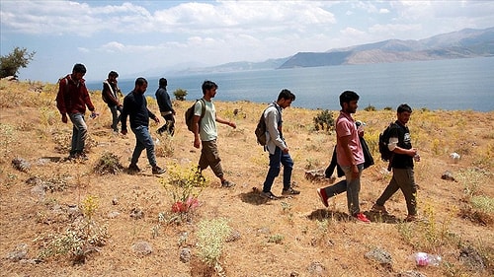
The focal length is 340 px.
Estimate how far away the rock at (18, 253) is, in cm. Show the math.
Edges: (6, 256), (27, 256)
Real size ≈ 24.7 cm
Size in the image = 27 - 6 = 21 px
Distance = focal length · real size / size in the image = 340 · 24.7 / 21 = 399.9 cm
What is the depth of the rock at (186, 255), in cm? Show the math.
Edges: (185, 247), (185, 262)
Real size ≈ 18.0 cm
Size in the image = 262 - 247 = 15 px
Distance = focal length · real size / size in the image = 340 · 18.0 / 15 = 408.0 cm
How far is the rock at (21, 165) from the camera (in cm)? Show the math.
Edges: (11, 160), (29, 169)
Real size ≈ 38.5 cm
Size in the image = √((29 - 11)² + (169 - 160)²) = 20 px
Distance = focal length · real size / size in the image = 340 · 38.5 / 20 = 654.5 cm
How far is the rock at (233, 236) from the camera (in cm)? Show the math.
Edges: (226, 237), (240, 237)
Real size ≈ 18.9 cm
Size in the image = 240 - 226 = 14 px
Distance = focal length · real size / size in the image = 340 · 18.9 / 14 = 459.0 cm
